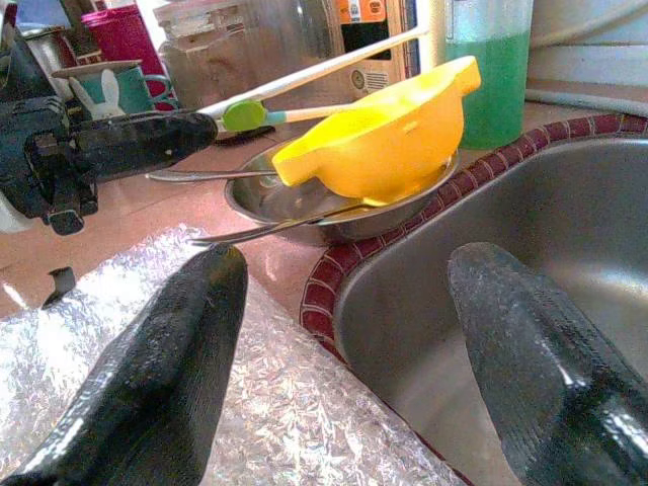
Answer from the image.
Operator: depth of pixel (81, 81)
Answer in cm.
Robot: About 44.3 centimeters
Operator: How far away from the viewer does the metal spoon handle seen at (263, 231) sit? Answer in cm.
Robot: About 25.1 centimeters
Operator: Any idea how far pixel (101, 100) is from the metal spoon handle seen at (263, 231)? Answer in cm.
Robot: About 33.4 centimeters
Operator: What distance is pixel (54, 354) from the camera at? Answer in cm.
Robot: About 20.5 centimeters
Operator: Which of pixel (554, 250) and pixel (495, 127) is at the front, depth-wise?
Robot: Pixel (495, 127)
